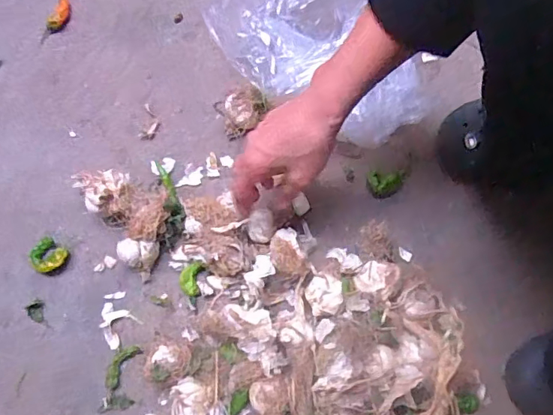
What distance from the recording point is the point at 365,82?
0.394m

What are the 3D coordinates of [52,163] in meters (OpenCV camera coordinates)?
(-0.275, -0.053, 0.590)

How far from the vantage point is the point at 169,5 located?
65.4cm

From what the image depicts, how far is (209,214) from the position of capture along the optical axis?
537 millimetres

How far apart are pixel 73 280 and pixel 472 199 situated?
1.526 ft

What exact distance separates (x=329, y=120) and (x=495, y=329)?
294mm

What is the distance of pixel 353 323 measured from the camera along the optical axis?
19.15 inches

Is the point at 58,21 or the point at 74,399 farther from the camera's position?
the point at 58,21

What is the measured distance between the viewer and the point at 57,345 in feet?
1.736

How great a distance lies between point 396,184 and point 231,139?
0.202 metres

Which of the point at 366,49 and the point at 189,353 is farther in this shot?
the point at 189,353

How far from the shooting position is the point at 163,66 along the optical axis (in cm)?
62.8

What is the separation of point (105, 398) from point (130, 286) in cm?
12.0

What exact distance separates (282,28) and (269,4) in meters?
0.043

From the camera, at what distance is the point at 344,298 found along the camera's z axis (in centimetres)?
50.3

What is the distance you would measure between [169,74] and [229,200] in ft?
0.625

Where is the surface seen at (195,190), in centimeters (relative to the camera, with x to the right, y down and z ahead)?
(-9.6, -2.0, 57.6)

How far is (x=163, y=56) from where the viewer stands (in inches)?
24.83

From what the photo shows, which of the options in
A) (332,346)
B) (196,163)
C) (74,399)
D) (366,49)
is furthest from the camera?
(196,163)

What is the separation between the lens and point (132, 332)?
0.529m

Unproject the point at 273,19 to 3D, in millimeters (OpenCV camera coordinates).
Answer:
(-4, -234, 607)

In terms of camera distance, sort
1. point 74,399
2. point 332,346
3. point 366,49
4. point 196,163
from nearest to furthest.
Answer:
point 366,49 < point 332,346 < point 74,399 < point 196,163
